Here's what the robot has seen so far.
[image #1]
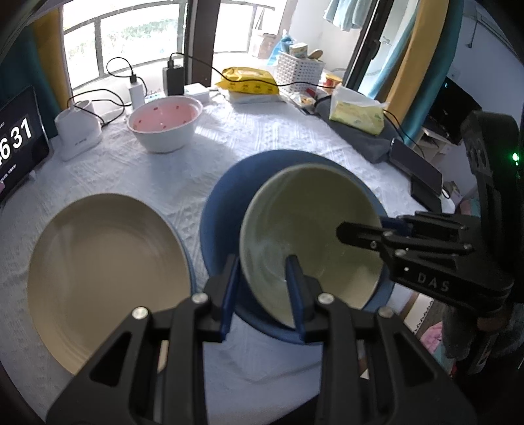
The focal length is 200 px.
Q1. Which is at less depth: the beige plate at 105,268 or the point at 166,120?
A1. The beige plate at 105,268

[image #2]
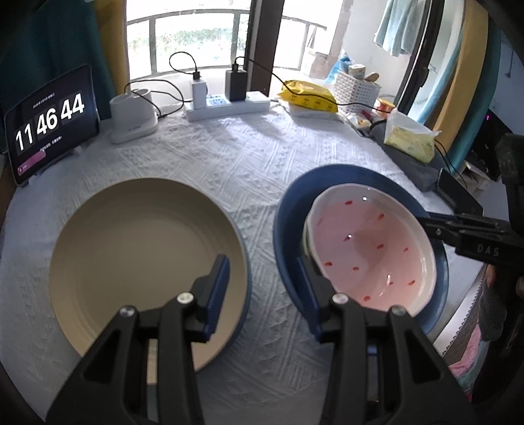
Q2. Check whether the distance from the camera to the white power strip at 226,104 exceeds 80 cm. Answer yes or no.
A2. No

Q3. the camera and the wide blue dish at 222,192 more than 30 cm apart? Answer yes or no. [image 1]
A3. No

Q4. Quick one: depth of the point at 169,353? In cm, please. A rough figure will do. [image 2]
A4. 5 cm

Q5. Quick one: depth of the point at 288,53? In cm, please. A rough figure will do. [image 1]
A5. 38 cm

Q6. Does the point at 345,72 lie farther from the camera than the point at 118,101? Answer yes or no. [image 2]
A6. Yes

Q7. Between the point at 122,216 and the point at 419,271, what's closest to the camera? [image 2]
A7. The point at 419,271

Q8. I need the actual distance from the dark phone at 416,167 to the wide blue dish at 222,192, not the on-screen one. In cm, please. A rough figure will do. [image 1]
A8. 43 cm

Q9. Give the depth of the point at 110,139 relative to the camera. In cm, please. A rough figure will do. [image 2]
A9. 29 cm

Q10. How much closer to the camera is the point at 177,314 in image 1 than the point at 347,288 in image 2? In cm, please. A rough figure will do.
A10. 9 cm

